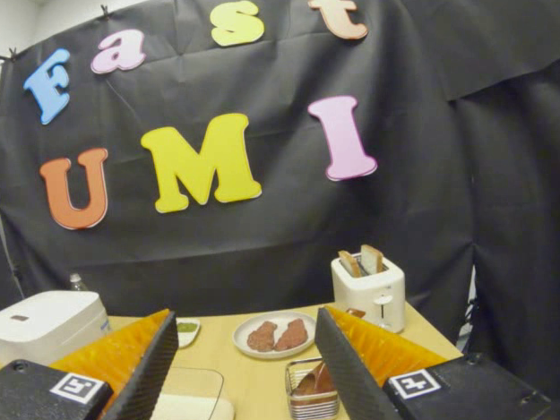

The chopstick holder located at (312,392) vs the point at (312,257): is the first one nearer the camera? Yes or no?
yes
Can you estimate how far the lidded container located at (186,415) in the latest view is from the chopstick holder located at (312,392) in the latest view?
I'd say 21.1 cm.
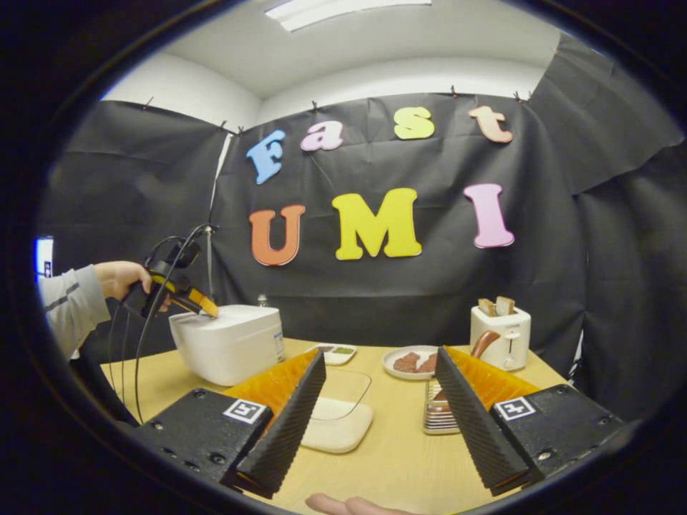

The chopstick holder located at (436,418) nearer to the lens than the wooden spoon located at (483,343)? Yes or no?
yes
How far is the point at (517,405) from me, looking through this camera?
I'd estimate 5.1 cm.
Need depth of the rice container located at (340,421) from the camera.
It's about 29.5 cm away.
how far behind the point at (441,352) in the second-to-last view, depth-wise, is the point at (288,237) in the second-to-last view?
Approximately 46.2 cm.
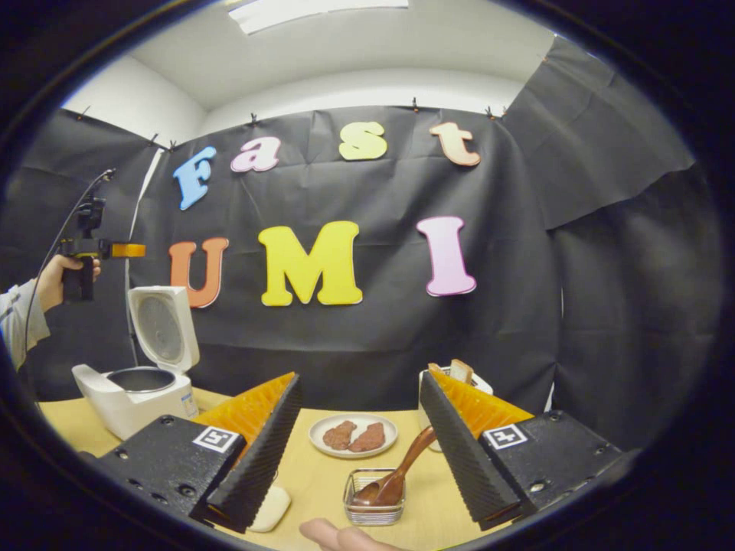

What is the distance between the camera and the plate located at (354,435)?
Somewhere near 45.2 cm.
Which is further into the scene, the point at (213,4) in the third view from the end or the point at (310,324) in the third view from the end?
The point at (213,4) in the third view from the end is the farther one.
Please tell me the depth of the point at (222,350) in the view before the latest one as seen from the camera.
That's 39.3 cm.
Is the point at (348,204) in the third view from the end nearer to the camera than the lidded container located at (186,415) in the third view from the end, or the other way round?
The lidded container located at (186,415) in the third view from the end is closest.
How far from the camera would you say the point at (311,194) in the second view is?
100.0 cm.
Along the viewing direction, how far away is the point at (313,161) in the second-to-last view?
Roughly 101.2 cm.
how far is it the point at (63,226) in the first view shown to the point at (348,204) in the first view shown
The distance is about 99.2 cm.
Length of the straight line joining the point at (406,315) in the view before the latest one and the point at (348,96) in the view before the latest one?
It comes to 132.4 cm.
